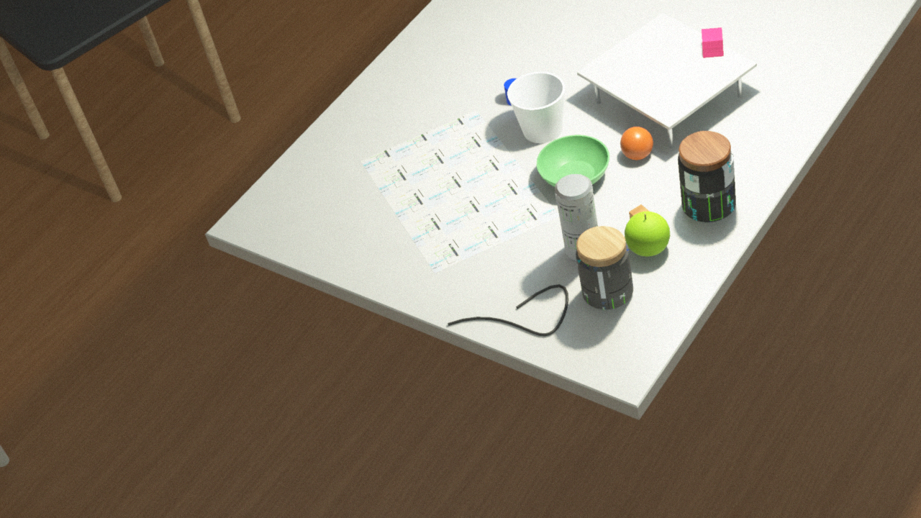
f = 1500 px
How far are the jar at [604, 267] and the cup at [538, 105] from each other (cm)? ~44 cm
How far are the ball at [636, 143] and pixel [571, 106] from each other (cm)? ~19 cm
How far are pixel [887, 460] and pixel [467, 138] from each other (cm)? ~111 cm
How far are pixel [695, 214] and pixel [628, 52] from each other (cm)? ~34 cm
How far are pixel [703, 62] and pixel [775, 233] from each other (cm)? ~108 cm
